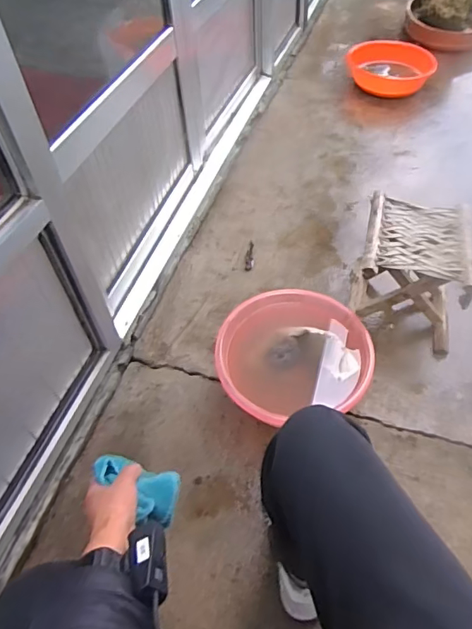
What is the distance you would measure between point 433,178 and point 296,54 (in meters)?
0.936

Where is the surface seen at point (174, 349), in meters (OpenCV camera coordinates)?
(-0.140, 0.072, 1.179)

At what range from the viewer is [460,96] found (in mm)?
1863

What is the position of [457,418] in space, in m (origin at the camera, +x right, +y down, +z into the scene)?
(0.486, 0.217, 1.040)

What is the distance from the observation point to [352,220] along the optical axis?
4.695 feet

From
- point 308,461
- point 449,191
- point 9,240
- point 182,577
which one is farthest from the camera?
point 449,191

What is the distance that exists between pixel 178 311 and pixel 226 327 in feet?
0.900

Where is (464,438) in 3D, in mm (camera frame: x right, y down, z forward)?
(482, 250, 1000)

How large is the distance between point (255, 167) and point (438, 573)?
53.09 inches

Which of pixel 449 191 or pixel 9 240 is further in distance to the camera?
pixel 449 191

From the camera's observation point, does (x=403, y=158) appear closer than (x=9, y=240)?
No

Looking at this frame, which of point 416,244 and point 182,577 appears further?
point 416,244

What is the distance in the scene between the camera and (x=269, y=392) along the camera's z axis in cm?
106.3

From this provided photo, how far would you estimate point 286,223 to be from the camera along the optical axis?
142.5cm

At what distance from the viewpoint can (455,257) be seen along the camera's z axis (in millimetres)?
1010

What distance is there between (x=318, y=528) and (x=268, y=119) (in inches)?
60.61

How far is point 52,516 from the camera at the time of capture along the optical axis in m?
1.019

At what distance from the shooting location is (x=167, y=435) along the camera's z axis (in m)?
1.056

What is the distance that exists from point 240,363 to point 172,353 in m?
0.197

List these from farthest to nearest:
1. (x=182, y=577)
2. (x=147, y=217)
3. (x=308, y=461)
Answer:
(x=147, y=217), (x=182, y=577), (x=308, y=461)

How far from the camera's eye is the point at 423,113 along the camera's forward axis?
1.722m

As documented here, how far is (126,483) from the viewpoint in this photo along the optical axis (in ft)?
2.017

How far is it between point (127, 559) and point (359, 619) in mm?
228
